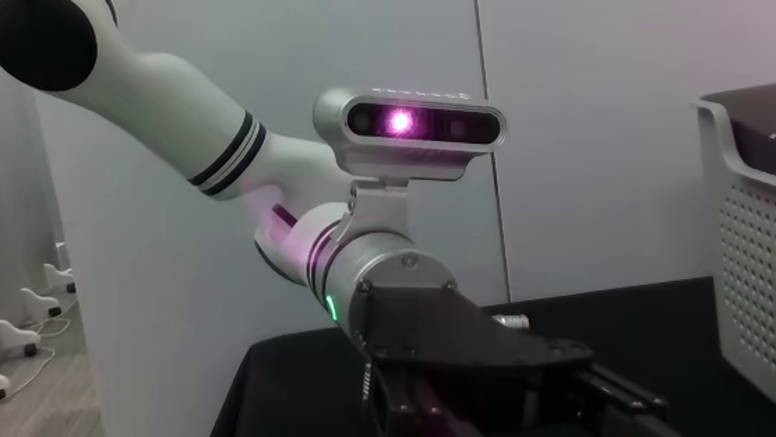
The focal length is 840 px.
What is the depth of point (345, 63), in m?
0.747
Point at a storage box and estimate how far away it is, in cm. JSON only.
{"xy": [741, 225], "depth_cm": 53.7}
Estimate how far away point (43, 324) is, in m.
3.262
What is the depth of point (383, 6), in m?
0.737
